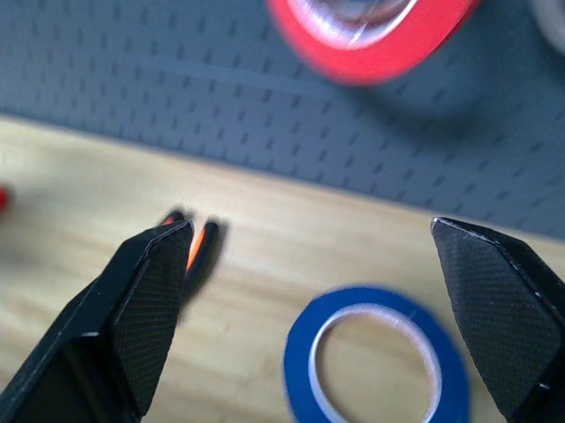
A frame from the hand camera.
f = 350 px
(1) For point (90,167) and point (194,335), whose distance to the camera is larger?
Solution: point (90,167)
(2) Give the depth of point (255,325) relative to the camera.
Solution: roughly 24.4 centimetres
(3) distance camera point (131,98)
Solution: roughly 34.0 centimetres
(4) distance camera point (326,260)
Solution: roughly 27.6 centimetres
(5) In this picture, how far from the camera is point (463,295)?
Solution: roughly 8.7 centimetres
